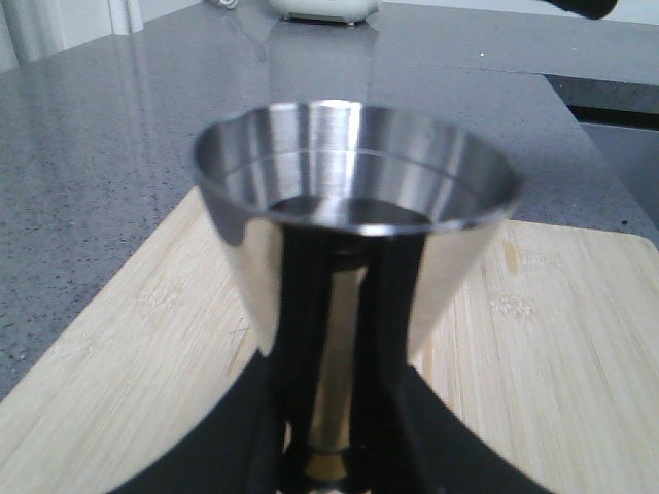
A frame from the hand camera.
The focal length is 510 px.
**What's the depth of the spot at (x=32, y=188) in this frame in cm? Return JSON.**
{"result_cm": 34.7}

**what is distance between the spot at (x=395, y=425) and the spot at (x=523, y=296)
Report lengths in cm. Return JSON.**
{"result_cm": 19.1}

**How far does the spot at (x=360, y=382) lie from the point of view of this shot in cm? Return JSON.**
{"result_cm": 7.6}

